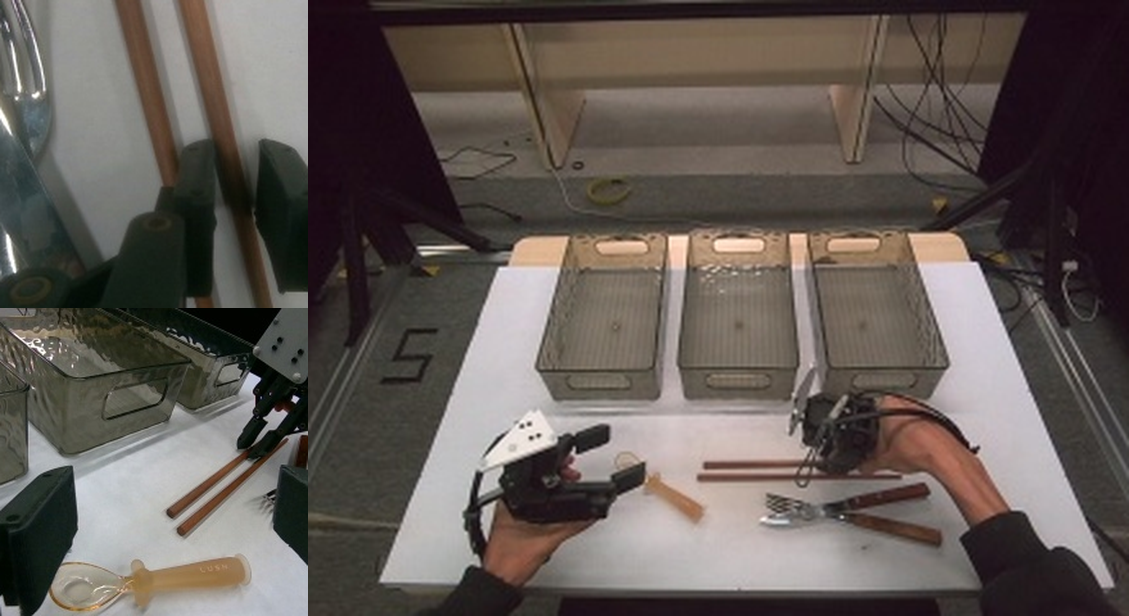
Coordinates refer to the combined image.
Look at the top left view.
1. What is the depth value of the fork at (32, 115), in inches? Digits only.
4
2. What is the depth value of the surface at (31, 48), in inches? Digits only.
4
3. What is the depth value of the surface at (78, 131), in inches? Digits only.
4
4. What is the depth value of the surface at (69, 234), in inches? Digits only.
4
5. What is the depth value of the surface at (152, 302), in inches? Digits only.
2
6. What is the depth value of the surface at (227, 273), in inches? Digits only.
4
